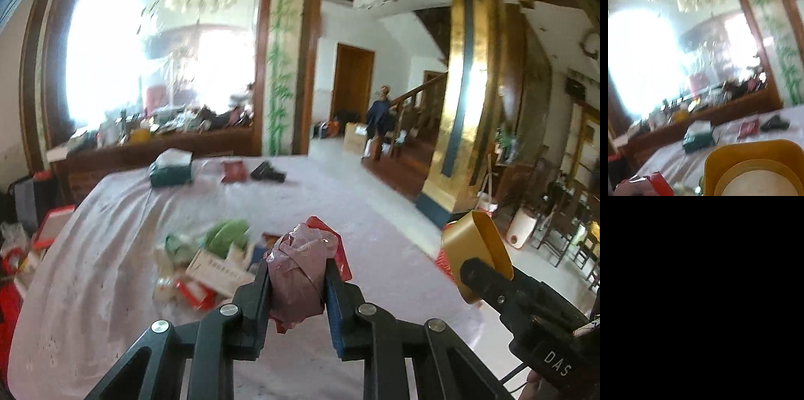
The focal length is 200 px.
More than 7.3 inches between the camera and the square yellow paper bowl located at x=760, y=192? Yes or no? No.
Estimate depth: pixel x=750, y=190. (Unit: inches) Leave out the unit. 4.2
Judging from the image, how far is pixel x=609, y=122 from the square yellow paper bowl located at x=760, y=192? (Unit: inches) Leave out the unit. 64.9
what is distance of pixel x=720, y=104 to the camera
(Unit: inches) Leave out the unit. 47.0
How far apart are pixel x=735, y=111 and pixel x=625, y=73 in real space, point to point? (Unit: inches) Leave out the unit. 46.5
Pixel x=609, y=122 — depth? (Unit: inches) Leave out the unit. 60.0
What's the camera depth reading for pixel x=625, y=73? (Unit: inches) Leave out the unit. 70.4
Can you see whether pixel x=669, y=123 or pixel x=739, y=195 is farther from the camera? pixel x=669, y=123
